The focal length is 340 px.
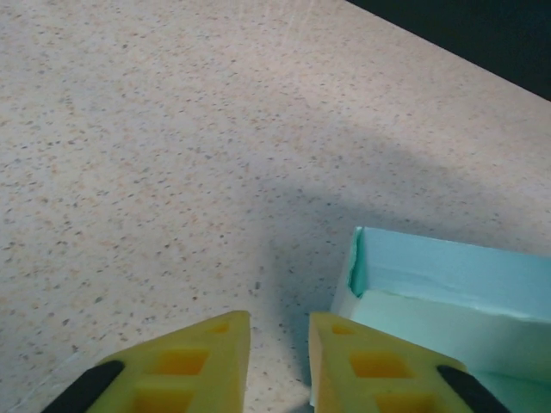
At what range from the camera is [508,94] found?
0.45m

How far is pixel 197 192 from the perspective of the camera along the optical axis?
24.3 cm

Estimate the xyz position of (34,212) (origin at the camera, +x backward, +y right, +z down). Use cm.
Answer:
(-20.3, -14.8, 0.4)

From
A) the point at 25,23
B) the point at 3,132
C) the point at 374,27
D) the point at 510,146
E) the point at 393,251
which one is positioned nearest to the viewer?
the point at 393,251

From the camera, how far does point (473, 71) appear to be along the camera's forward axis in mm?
452

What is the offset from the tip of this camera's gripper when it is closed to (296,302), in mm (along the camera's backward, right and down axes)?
(-133, 13, 31)

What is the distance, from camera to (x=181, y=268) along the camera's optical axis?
21.4 centimetres

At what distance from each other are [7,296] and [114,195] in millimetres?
80

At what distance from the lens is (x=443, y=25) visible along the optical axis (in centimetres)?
43.5

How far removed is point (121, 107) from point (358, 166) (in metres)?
0.20

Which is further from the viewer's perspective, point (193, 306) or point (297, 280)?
point (297, 280)

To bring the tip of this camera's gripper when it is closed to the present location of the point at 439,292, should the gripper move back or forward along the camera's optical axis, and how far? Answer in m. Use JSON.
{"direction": "forward", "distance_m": 0.042}

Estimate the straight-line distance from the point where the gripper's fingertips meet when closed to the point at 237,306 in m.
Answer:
0.13

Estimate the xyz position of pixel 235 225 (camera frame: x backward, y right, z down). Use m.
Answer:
(-0.239, -0.028, 0.014)

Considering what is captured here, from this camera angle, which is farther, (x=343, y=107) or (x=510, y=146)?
(x=510, y=146)

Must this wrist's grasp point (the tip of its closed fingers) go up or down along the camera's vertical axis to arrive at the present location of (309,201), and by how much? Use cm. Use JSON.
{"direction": "up", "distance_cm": 3.8}

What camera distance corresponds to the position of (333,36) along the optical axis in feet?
1.28

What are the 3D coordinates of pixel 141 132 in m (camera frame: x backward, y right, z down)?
(-0.252, -0.101, -0.055)

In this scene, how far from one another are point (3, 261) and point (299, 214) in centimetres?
18.8

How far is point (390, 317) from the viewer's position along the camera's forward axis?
5.65 inches

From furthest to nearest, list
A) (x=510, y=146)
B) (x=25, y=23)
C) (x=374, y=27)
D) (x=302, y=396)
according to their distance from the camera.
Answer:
(x=374, y=27) → (x=510, y=146) → (x=25, y=23) → (x=302, y=396)

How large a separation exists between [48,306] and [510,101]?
1.795 ft

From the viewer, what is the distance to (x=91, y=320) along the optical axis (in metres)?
0.19

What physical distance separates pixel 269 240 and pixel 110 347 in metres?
0.12

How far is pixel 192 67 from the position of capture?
30.0 centimetres

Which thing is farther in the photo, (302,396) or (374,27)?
(374,27)

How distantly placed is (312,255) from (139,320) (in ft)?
0.40
